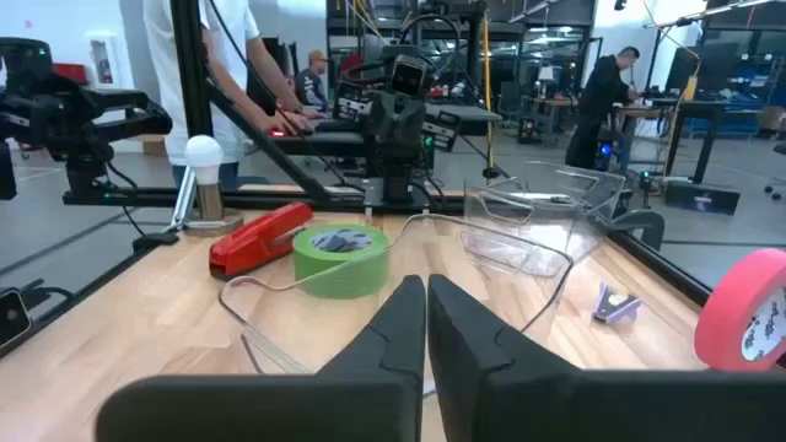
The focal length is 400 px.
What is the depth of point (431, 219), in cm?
74.7
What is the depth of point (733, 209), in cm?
361.0
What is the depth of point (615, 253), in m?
0.62
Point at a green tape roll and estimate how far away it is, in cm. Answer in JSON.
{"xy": [328, 244], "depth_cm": 50.3}
